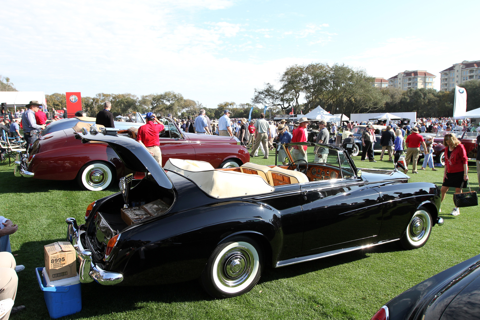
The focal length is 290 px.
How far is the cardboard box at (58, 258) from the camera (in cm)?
250.6
